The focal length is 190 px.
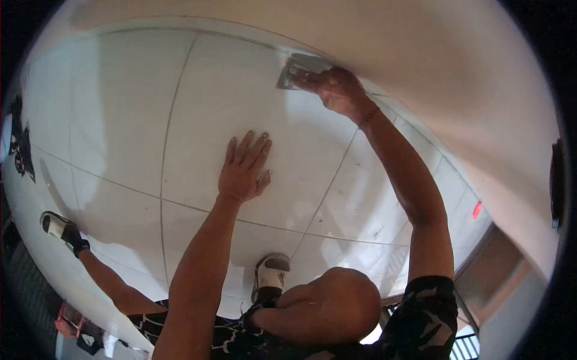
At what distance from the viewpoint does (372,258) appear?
0.649 metres

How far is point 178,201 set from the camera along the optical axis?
41.1cm

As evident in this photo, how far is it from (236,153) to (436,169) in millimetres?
661

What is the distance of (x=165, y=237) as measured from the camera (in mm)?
454

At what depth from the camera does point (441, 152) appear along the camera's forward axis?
0.454 metres

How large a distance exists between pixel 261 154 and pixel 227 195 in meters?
0.113

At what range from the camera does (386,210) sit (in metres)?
0.531

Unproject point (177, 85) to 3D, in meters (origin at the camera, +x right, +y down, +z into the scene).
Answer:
(-0.211, -0.204, 0.292)

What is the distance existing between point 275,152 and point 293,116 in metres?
0.089

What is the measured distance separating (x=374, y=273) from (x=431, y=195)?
0.651 m

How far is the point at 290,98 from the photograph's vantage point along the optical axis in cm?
34.8

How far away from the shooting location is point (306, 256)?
554 mm

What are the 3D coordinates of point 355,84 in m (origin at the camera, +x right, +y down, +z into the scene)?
(0.123, -0.169, 0.258)

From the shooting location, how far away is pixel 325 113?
14.67 inches

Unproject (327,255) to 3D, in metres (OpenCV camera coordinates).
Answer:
(0.157, 0.239, 0.588)

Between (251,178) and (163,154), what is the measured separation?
8.34 inches

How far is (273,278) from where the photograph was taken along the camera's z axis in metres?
0.529

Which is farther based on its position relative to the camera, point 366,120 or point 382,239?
point 382,239

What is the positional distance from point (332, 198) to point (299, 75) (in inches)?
12.18
